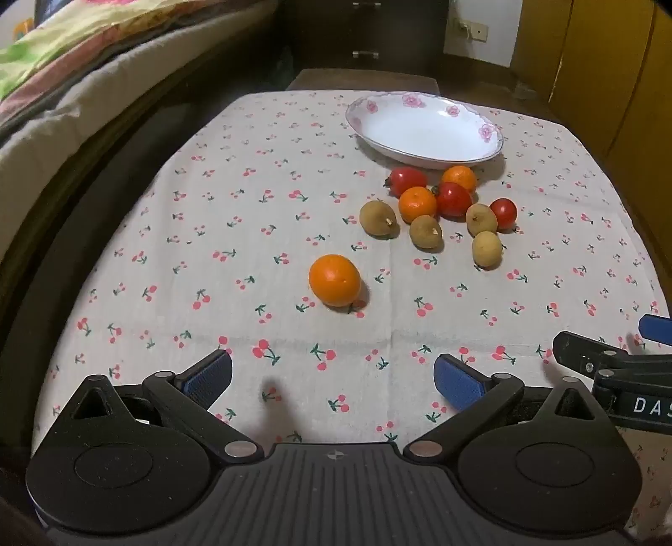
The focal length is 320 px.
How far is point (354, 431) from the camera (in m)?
0.169
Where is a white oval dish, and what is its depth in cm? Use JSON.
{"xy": [486, 129], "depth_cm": 32.2}
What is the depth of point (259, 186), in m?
0.292
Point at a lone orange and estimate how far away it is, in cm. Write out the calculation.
Pixel: (334, 280)
Edges: (315, 261), (354, 300)
Size in pixels = √((354 − 315)² + (300 − 261)²) = 55 px
Real size ≈ 3.6 cm
Distance = focal length × real size ÷ size in pixels = 320 × 3.6 ÷ 55 = 20.9 cm
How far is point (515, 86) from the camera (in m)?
1.101
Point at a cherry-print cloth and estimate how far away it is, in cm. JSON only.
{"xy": [251, 235], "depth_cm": 25.6}
